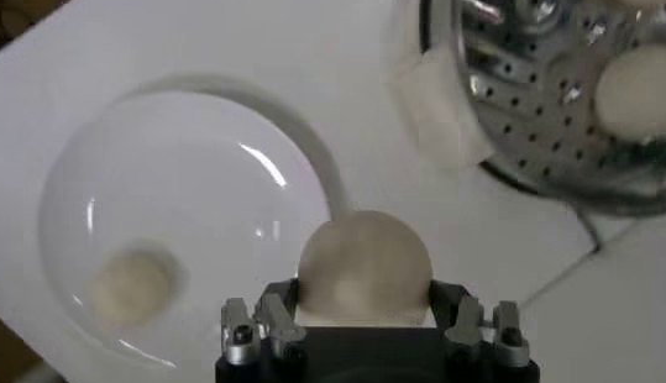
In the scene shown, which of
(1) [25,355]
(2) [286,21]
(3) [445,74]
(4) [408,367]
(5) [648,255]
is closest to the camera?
(4) [408,367]

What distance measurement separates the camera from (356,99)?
1.538ft

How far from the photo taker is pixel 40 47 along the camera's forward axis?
422 mm

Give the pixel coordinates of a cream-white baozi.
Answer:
(365, 268)

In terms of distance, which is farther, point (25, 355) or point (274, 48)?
point (25, 355)

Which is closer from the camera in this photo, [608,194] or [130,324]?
[608,194]

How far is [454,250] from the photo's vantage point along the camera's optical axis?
0.520 meters

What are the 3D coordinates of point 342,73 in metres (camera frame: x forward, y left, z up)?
(0.461, -0.012, 0.134)

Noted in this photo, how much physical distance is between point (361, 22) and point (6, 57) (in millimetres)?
370

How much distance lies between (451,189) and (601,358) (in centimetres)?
24.2

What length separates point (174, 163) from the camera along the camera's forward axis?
458 millimetres

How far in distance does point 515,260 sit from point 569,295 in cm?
7.9

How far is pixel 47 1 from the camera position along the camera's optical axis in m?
1.046

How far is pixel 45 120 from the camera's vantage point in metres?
0.436

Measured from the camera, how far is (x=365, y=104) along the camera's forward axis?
471 millimetres

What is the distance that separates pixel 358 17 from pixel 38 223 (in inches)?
16.51

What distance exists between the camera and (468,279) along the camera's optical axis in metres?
0.530

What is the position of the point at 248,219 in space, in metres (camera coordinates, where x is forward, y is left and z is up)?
(0.480, 0.099, -0.033)
